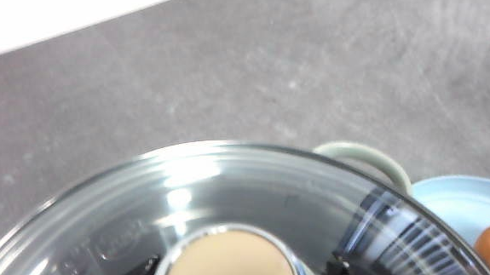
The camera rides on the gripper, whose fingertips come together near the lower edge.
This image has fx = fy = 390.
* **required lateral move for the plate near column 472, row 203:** right
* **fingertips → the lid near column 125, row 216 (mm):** 109
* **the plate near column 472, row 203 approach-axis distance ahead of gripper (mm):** 226
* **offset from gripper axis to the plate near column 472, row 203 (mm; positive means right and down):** 215, 72
